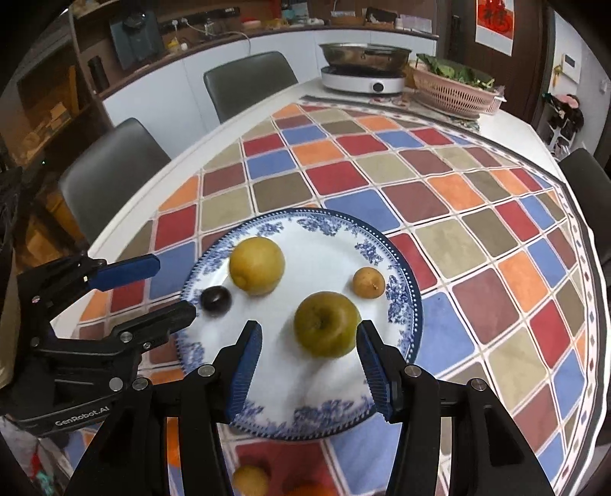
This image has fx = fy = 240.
I need to know if the yellow pear at <257, 271> is closer than 9 cm to the camera. True or false?
false

Would you say the blue-and-white plate at <405, 267> lies more than 30 cm from where the camera is? True or false?
false

Guess how far the small brown fruit at <367, 282> is from the lens. Report lengths in centimetres.
Approximately 18.2 cm.

Distance from camera to the dark plum at <216, 300>: does it exceed 40 cm? True or false?
false

I need to know: is the point at <286, 227> over 56 cm from the camera? True or false?
false

Checking: how far is the point at <341, 97> from my camera right now (centimetres)?
The point at <341, 97> sits about 49.9 cm away.

Pick the farther one: the point at <370, 65> or the green apple at <327, 324>.
That's the point at <370, 65>.

